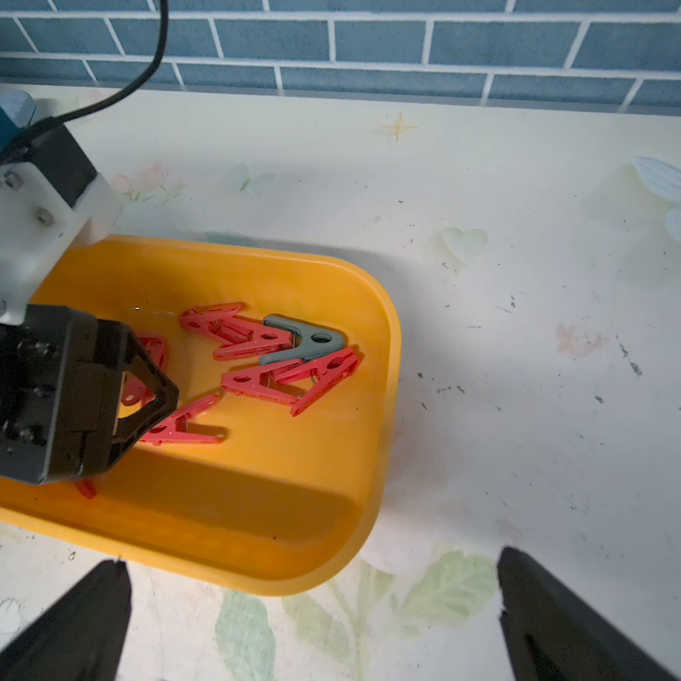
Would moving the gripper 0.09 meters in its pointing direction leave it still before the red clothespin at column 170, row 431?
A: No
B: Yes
B
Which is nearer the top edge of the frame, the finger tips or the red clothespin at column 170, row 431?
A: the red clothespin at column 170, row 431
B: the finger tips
A
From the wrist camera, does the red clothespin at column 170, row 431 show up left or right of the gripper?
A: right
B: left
B
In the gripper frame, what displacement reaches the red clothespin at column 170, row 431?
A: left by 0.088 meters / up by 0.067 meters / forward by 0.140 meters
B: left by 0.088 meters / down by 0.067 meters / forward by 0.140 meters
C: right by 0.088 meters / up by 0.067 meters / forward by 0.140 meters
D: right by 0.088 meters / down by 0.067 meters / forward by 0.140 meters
B
